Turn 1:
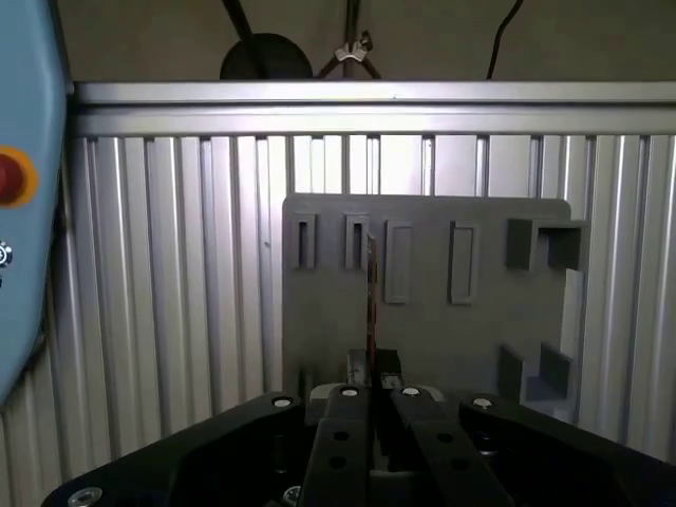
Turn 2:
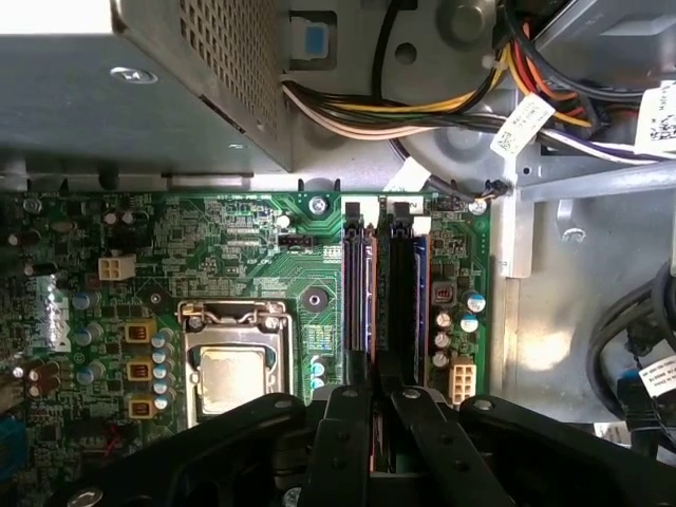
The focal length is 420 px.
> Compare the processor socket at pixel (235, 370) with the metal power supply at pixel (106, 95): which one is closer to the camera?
the metal power supply
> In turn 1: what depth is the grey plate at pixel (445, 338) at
30.4 cm
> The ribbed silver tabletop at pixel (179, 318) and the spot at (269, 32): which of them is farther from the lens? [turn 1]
the spot at (269, 32)
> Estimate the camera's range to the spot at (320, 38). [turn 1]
104.2 cm
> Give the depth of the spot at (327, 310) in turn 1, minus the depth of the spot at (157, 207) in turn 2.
10.7 cm
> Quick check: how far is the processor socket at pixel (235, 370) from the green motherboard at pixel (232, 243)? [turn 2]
5.9 cm
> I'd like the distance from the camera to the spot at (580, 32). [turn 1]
105.7 cm
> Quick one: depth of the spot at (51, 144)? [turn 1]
25.3 cm
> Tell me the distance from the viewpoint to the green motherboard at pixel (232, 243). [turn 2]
19.3 cm
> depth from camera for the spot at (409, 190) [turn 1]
29.9 cm
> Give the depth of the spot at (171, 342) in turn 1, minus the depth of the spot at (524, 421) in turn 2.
20.8 cm
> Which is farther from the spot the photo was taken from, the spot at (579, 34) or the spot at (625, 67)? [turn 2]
the spot at (625, 67)
